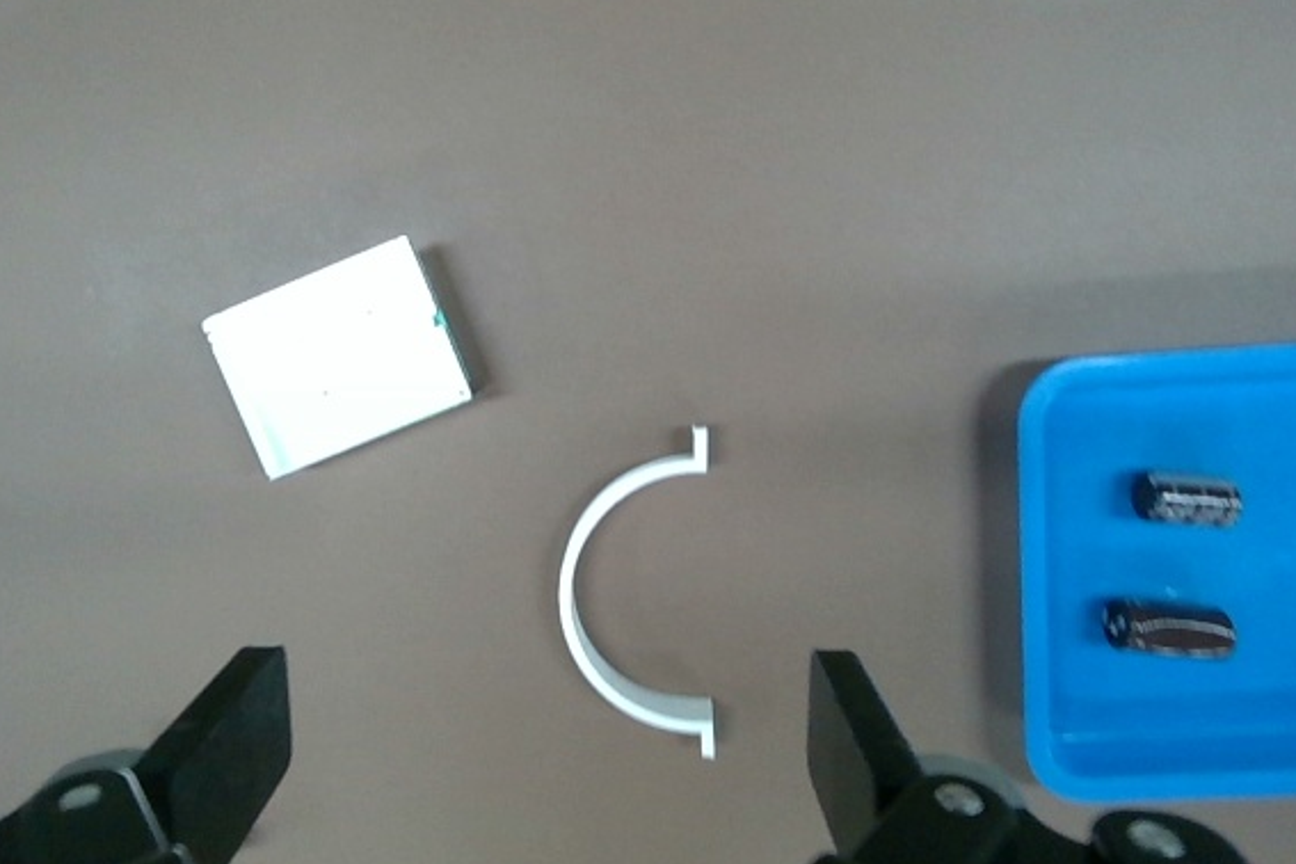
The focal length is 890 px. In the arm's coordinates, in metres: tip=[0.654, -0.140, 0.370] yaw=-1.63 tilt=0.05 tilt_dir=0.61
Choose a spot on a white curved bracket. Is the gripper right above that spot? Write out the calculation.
White curved bracket: at (680, 714)
Going straight down, the gripper lands at: (608, 436)
Offset right in the picture ≈ 0.041 m
Offset up in the picture ≈ -0.168 m
Picture right, in the arm's axes = (cos(yaw), sin(yaw)) = (cos(-1.63), sin(-1.63)) = (-0.059, -0.998)
Picture up, in the arm's axes = (-sin(yaw), cos(yaw)) = (0.998, -0.059)
Move = offset right × picture right + offset up × picture up = 0.041 × (-0.059, -0.998) + (-0.168) × (0.998, -0.059) = (-0.170, -0.031) m
Goal = tip + move = (0.654, -0.140) + (-0.170, -0.031) = (0.484, -0.171) m
Distance to move = √((-0.170)² + (-0.031)²) = 0.173 m
Lined up (within 0.02 m)? 0.173 ≥ 0.02, so no
